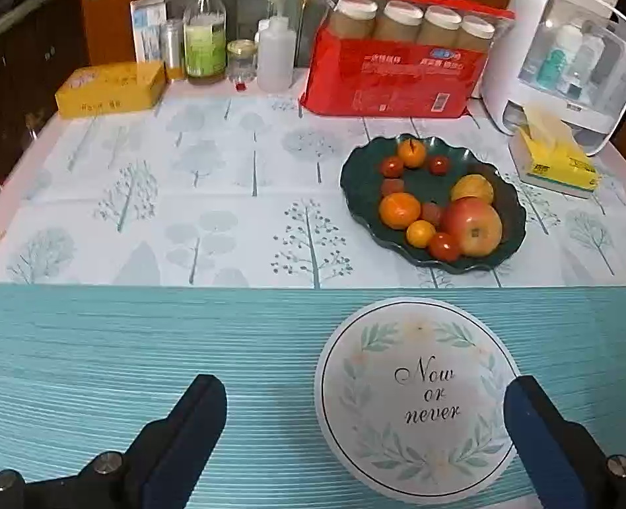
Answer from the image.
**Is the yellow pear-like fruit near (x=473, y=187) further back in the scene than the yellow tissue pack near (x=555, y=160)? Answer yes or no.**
No

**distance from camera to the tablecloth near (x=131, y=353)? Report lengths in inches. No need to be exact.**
14 inches

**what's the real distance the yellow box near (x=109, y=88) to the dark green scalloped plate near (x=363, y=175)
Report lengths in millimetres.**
441 millimetres

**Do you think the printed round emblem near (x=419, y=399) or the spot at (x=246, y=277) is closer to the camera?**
The printed round emblem near (x=419, y=399)

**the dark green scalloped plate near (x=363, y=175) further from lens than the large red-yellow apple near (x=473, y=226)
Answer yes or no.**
Yes

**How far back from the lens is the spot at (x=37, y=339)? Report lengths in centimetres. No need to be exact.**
34 centimetres

